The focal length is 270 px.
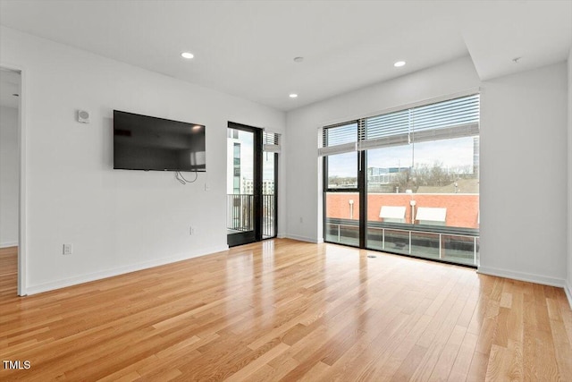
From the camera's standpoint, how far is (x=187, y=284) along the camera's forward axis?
123 inches

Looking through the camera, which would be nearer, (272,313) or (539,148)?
(272,313)

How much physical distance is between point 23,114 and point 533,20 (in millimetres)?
4935

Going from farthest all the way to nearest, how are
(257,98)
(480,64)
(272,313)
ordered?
1. (257,98)
2. (480,64)
3. (272,313)

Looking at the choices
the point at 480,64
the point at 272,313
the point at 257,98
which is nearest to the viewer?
the point at 272,313

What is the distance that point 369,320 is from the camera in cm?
223

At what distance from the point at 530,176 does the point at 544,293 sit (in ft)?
4.23

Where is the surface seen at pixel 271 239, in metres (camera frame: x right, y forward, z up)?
(-0.32, 5.77, -1.03)

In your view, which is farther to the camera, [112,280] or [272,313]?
[112,280]

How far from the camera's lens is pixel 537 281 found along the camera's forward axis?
3088 millimetres

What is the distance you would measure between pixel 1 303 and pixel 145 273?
1.30 meters

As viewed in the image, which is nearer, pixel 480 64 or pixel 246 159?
pixel 480 64

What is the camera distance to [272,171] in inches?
229

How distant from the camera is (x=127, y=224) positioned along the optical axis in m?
3.62

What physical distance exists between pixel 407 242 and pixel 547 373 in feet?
9.18

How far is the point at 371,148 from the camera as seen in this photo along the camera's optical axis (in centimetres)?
457

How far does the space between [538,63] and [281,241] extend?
4563 mm

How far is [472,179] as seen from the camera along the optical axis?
3672mm

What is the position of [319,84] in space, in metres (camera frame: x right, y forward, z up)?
(0.55, 4.44, 1.75)

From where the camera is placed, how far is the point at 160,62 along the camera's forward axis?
3607 millimetres

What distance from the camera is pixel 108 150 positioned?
346cm

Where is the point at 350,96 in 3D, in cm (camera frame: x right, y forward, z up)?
(116, 481, 169)

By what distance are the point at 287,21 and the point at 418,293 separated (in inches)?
122
